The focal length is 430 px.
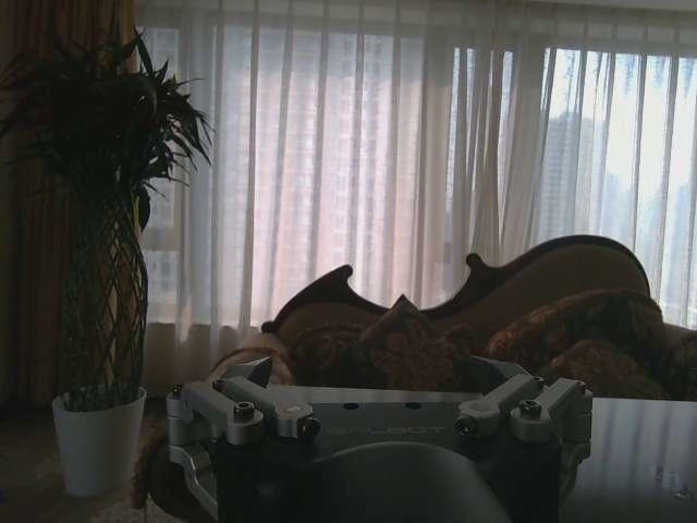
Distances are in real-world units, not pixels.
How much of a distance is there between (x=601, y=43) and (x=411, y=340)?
2.20 meters

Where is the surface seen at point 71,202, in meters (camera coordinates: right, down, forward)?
(-1.404, -0.326, 2.132)

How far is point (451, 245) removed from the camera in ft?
8.10

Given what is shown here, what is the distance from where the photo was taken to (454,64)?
2.40 meters

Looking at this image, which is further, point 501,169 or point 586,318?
point 501,169

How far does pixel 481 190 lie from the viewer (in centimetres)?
244.2

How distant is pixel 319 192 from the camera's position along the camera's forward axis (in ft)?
7.92

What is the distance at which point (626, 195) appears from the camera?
8.215ft

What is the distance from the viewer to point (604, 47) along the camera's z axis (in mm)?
2456

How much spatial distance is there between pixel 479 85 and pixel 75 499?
271.9 centimetres

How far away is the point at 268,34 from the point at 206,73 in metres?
0.41

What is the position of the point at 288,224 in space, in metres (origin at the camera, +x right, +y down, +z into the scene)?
(-0.355, -0.237, 2.419)

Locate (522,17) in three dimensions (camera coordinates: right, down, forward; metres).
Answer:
(0.974, -1.419, 2.419)

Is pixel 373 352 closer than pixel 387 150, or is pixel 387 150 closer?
pixel 373 352

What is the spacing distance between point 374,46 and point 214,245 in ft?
4.68

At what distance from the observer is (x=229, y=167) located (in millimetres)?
2386

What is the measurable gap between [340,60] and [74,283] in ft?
5.71

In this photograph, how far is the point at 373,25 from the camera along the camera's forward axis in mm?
2364

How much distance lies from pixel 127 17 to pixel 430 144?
5.694 feet

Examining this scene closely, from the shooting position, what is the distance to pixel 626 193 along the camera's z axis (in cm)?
250.3

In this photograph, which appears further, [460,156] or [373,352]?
[460,156]
